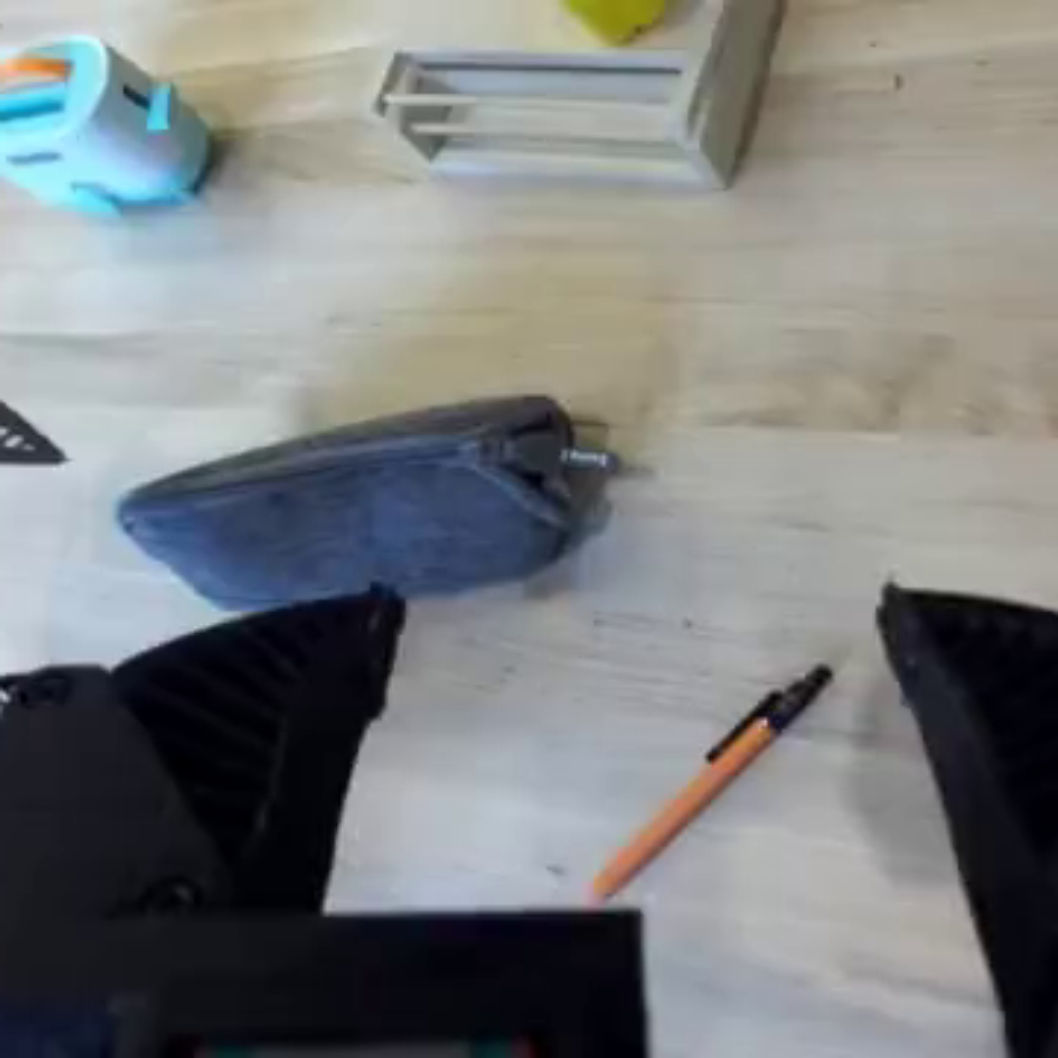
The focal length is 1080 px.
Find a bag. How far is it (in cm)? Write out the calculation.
Location: (365, 506)
Opposite edges: (152, 557), (616, 465)
Span in pixels = √((616 − 152)² + (557 − 465)²) = 473 px
Actual span ≈ 22.8 cm
Distance from the camera = focal length × actual span ÷ span in pixels = 1080 × 22.8 ÷ 473 = 52.1 cm
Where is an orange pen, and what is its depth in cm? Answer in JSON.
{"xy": [706, 780], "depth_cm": 46.4}
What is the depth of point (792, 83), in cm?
52.9
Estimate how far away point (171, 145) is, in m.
0.64
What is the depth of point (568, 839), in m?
0.49
